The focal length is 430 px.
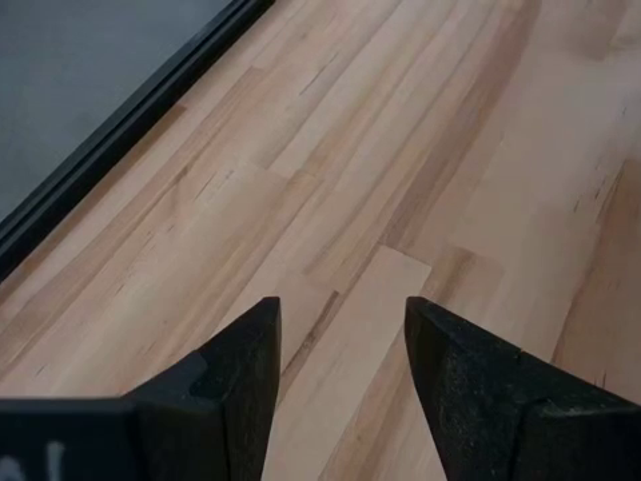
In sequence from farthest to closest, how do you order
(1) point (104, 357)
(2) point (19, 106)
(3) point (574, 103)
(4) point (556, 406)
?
(2) point (19, 106), (3) point (574, 103), (1) point (104, 357), (4) point (556, 406)

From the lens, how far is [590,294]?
29.8cm

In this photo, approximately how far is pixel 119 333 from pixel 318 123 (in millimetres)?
241

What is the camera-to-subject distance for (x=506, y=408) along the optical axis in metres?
0.063

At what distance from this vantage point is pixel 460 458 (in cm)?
7.9

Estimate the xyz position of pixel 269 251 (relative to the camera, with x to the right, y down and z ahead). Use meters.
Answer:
(-0.040, 0.009, 0.335)

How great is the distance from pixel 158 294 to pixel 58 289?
85 mm

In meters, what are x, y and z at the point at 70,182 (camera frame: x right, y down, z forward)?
(-0.217, -0.050, 0.368)

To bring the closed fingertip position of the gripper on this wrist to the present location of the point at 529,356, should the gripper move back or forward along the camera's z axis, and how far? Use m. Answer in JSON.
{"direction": "back", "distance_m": 0.035}

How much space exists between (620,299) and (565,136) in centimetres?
14.5

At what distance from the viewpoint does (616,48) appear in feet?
1.340

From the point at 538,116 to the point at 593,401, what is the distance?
1.227 ft

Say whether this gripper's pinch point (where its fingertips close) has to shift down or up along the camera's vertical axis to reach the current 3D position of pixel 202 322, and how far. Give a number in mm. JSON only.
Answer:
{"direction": "down", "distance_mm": 39}

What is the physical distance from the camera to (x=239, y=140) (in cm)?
39.2

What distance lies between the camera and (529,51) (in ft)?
1.366

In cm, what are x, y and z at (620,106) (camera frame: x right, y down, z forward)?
(25.8, -11.6, 37.6)

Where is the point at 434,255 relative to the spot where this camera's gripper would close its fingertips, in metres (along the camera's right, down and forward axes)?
(0.077, -0.009, 0.212)

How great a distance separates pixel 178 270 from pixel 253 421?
27.8cm

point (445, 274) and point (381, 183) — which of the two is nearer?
point (445, 274)

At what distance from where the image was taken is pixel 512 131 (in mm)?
372

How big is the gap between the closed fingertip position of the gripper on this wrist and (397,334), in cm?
19.6

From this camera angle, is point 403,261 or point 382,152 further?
point 382,152

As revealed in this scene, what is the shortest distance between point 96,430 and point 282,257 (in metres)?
0.298

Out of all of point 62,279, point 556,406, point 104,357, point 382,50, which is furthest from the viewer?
point 382,50

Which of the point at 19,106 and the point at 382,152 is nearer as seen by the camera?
the point at 382,152

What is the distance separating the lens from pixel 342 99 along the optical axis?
40.6 cm

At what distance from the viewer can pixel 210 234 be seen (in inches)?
13.65
